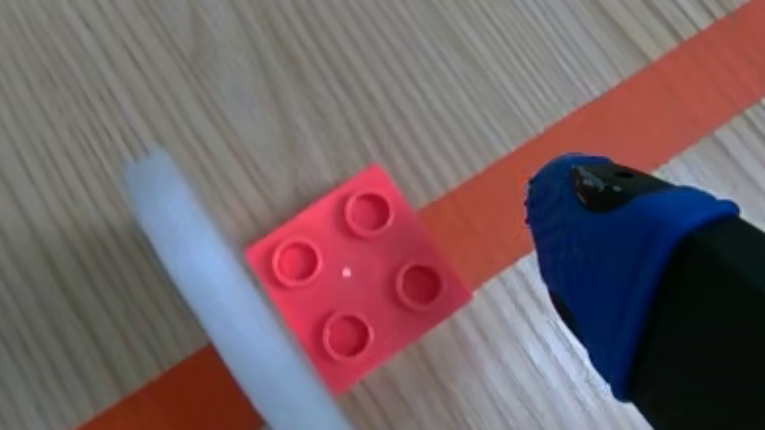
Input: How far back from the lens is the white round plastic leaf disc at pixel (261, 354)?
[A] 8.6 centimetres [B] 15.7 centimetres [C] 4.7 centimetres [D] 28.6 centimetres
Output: [B]
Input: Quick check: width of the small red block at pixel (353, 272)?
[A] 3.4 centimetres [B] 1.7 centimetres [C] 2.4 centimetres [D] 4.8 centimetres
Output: [A]
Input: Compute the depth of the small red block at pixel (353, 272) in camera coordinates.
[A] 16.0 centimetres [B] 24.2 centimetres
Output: [A]
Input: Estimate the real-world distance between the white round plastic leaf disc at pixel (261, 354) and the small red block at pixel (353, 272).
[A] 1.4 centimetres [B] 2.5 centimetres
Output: [B]
